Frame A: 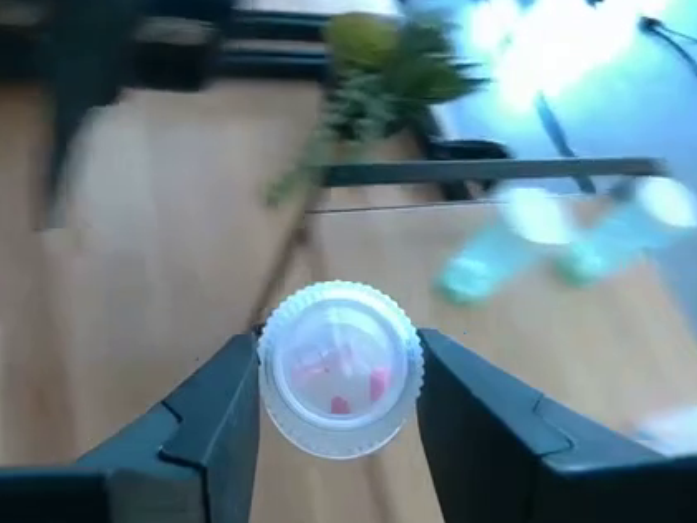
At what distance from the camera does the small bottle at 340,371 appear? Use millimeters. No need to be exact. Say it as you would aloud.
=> ninety-eight millimetres
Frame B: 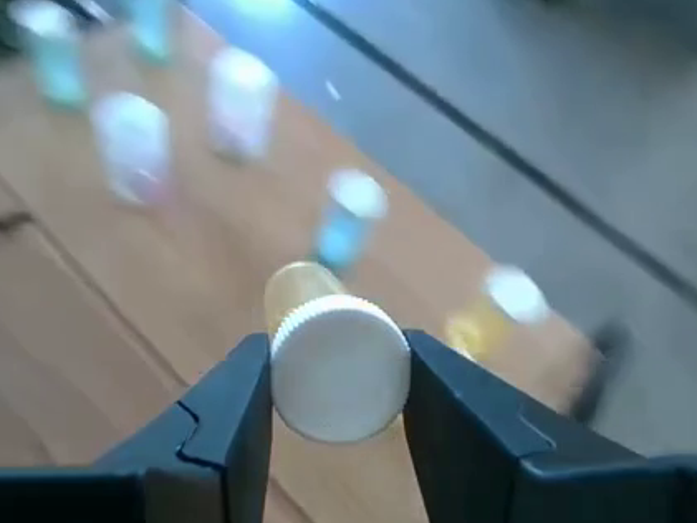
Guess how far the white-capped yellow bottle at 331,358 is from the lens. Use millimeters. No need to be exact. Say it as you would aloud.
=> ninety-five millimetres
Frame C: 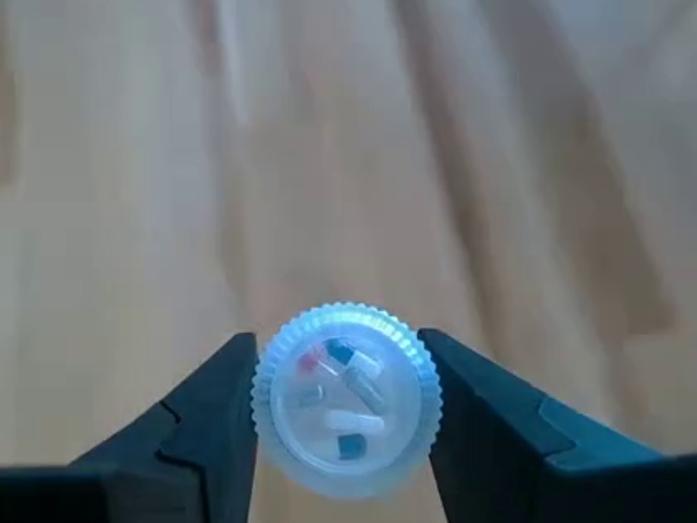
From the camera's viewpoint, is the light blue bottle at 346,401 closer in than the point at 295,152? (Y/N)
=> Y
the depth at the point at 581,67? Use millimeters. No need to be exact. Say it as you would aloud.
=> two hundred eighty millimetres
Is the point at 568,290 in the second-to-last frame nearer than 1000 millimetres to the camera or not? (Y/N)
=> N
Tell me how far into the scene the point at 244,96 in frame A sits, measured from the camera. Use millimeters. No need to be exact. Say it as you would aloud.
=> four hundred seventy-eight millimetres
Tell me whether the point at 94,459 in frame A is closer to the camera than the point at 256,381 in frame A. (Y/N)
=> Y
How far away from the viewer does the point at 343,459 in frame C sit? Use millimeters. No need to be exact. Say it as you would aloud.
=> eighty-eight millimetres
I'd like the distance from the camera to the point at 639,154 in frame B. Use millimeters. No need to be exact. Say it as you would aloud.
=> two thousand sixty-seven millimetres
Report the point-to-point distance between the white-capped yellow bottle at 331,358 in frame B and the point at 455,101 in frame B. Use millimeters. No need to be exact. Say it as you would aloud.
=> two thousand eight millimetres
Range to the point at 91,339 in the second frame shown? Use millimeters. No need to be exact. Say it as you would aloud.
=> four hundred five millimetres
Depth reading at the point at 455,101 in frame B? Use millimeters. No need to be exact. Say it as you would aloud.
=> one thousand nine hundred seventy-six millimetres
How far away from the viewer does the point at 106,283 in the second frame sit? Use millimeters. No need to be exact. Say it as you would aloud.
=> two hundred eighty-two millimetres
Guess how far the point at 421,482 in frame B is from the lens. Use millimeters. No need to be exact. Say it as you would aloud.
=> ninety-one millimetres
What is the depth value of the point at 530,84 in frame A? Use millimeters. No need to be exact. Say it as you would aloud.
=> two thousand one hundred ninety-one millimetres
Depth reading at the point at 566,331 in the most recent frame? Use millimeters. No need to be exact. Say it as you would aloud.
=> two hundred twenty-nine millimetres
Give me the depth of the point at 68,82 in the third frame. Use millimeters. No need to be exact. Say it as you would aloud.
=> two hundred twenty-nine millimetres
